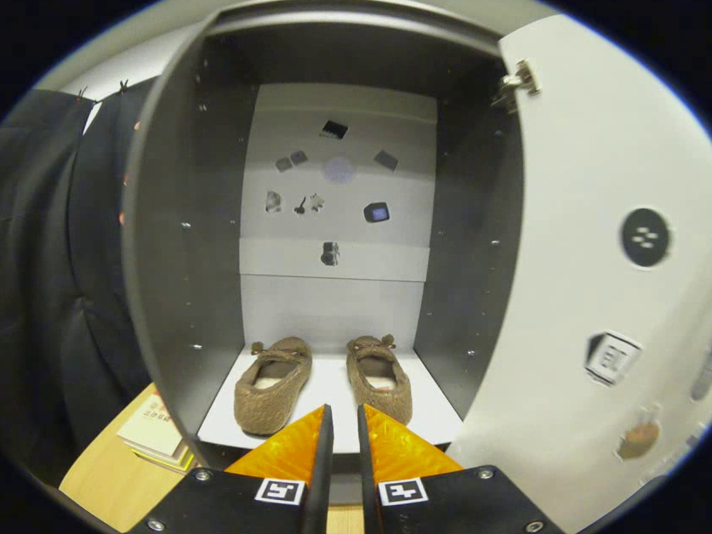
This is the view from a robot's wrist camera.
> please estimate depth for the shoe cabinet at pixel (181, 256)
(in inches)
About 9.9 in.
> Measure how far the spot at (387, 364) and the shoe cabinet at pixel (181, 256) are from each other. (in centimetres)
Approximately 30.6 cm.
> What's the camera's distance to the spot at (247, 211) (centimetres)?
It's about 46.6 cm away.
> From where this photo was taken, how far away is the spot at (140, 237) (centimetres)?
It's roughly 17.5 cm from the lens.
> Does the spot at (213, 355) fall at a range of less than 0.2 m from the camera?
no
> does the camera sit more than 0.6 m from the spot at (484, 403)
no
